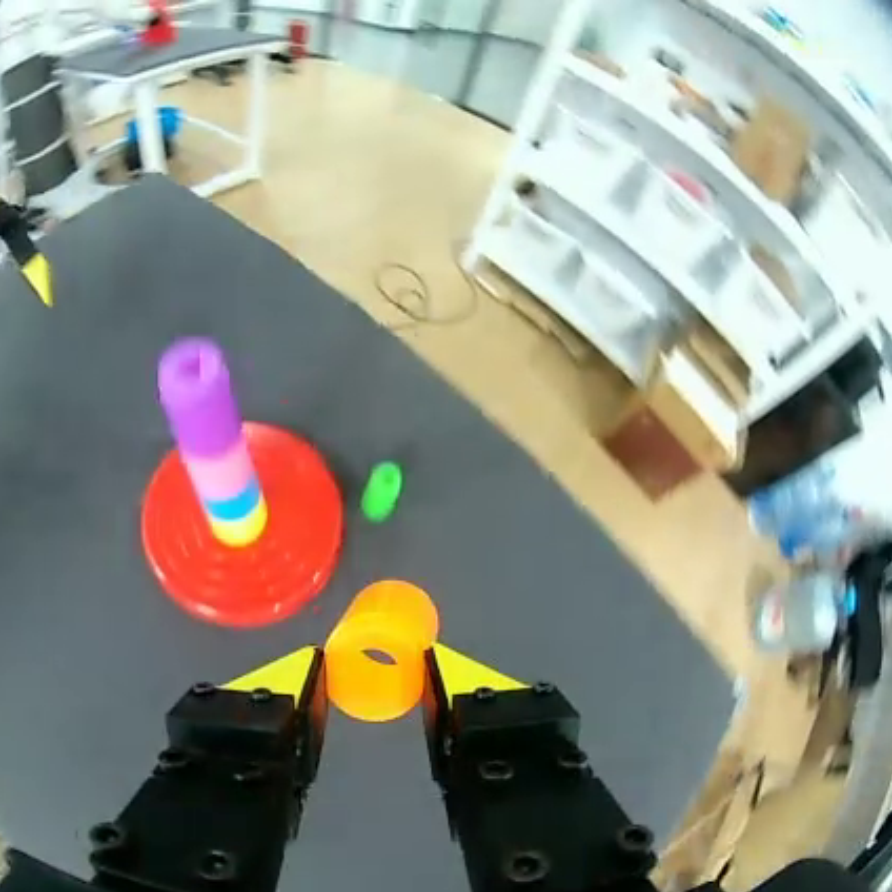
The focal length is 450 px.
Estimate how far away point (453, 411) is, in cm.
43.9
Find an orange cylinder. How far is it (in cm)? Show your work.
Location: (377, 634)
Opposite edges: (327, 651), (428, 651)
Apparent span = 428 - 327 = 101 px
Physical span ≈ 2.6 cm
Distance = focal length × physical span / apparent span = 450 × 2.6 / 101 = 11.6 cm
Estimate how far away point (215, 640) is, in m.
0.33
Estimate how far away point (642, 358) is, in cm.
137.2
